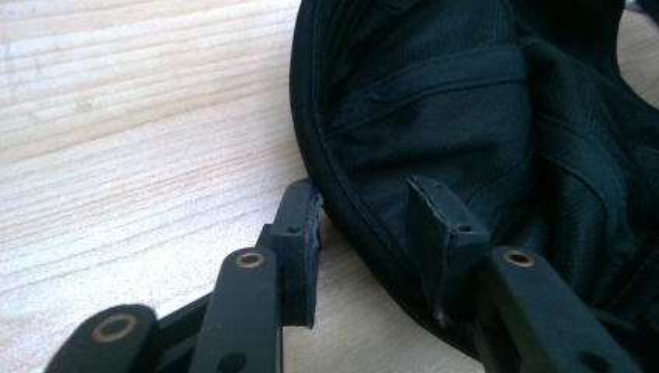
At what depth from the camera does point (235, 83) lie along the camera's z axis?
143mm

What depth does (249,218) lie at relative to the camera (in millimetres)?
121

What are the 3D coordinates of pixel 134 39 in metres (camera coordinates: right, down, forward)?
(-0.083, -0.063, 0.143)

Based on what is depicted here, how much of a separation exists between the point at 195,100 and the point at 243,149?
3.0 centimetres

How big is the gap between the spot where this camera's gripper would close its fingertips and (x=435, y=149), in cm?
2.9

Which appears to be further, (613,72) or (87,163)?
(613,72)

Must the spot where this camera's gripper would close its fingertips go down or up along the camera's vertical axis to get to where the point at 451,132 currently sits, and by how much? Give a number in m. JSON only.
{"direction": "up", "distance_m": 0.020}

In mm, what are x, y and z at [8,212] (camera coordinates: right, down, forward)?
(-103, 8, 108)

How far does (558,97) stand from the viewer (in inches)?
5.27

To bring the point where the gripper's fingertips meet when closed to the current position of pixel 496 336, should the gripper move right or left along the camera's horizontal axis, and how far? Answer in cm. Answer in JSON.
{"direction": "right", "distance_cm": 2.3}

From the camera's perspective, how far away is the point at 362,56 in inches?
5.03

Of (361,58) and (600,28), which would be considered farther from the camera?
(600,28)

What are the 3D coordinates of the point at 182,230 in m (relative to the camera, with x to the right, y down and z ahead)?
(-0.050, 0.015, 0.115)

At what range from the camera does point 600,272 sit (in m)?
0.107

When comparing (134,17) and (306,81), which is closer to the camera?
(306,81)

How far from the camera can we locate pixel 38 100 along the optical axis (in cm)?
12.4

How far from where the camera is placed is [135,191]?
0.385ft

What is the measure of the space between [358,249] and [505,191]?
0.061m

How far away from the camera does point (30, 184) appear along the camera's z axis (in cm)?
11.2

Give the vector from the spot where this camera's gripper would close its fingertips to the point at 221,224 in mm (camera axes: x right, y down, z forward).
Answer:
(-48, 11, 7)

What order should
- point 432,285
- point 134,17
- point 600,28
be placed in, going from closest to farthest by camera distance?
point 432,285, point 134,17, point 600,28

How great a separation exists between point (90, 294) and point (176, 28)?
0.113 meters

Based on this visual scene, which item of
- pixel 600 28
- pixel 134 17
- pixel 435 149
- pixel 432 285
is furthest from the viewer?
pixel 600 28

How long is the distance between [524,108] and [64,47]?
0.596 ft

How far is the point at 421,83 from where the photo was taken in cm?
11.7

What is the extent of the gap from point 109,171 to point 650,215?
7.85 inches

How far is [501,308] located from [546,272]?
0.039 ft
